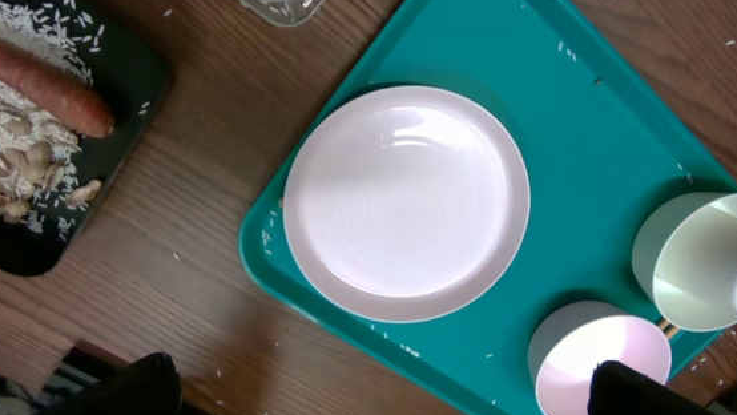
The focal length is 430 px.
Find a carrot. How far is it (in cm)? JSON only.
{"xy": [57, 92], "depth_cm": 26.4}
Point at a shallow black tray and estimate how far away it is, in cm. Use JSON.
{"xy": [132, 72], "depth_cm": 28.9}
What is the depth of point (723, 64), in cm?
33.8
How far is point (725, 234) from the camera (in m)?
0.316
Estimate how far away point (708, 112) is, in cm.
35.0
